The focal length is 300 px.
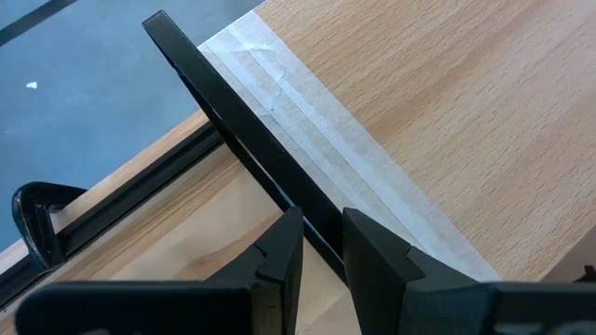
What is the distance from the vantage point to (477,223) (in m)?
0.274

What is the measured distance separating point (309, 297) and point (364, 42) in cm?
24.9

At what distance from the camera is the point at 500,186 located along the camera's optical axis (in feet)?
0.916

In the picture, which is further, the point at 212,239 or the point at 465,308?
the point at 212,239

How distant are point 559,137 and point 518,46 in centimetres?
10.0

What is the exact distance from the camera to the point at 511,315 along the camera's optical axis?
37 millimetres

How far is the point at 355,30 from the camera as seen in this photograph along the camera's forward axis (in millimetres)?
302

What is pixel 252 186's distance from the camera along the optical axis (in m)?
0.285

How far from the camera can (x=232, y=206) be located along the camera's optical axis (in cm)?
28.2

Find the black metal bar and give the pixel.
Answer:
(312,223)

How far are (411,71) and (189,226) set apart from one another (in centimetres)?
26.0

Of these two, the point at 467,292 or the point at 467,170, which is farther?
the point at 467,170

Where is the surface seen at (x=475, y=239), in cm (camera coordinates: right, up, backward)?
(15.8, -6.3, -27.1)

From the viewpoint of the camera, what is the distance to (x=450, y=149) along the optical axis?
0.286 meters

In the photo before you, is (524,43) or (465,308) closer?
(465,308)

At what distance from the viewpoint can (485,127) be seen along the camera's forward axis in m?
0.289

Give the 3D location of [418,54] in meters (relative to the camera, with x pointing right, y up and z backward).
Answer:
(0.118, 0.115, -0.298)

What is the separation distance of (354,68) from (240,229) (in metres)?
0.190
